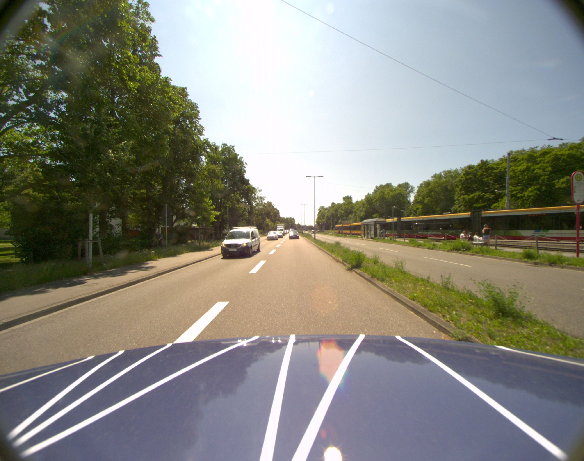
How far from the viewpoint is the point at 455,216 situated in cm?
2538

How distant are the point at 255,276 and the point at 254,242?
6.20 meters

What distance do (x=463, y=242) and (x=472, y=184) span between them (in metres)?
40.3

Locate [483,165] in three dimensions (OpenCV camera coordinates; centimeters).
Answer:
(3916, -1393, 4223)

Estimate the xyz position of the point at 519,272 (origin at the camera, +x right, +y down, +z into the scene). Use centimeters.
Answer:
(877, 155, 795)

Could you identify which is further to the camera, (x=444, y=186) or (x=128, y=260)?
(x=444, y=186)

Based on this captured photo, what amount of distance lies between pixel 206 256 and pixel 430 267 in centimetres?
1236

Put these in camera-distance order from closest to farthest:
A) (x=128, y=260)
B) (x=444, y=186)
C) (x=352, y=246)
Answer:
(x=128, y=260) → (x=352, y=246) → (x=444, y=186)

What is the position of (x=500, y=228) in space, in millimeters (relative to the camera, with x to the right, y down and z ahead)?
(21630, -475, 21399)

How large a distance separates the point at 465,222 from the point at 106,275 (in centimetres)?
3476

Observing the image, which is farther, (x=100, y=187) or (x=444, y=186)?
(x=444, y=186)

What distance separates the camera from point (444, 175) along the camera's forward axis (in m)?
75.7

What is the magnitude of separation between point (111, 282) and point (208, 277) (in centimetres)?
297

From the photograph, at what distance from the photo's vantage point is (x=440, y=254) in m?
13.8

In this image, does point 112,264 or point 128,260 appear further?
point 128,260

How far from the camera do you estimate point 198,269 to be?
31.0 ft

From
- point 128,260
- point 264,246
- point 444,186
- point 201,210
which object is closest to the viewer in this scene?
point 128,260

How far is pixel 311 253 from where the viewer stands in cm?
1443

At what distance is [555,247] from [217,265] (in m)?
24.1

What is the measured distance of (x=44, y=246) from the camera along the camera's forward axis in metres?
10.2

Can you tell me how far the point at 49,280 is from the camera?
6.51m

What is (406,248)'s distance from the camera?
59.0ft

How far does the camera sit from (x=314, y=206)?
27405 mm
